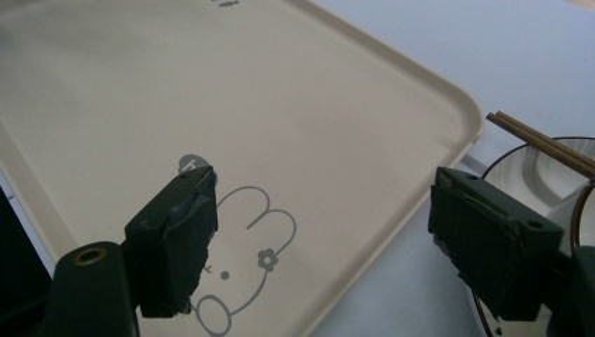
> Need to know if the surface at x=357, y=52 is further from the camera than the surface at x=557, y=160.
yes
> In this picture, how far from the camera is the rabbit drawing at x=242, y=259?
6.6 inches
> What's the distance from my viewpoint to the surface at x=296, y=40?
10.7 inches
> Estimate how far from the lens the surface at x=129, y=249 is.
2.6 inches
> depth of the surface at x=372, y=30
11.2 inches
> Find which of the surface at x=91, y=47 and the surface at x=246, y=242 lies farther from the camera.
the surface at x=91, y=47
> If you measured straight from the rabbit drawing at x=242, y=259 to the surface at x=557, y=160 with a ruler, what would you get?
7.2 inches
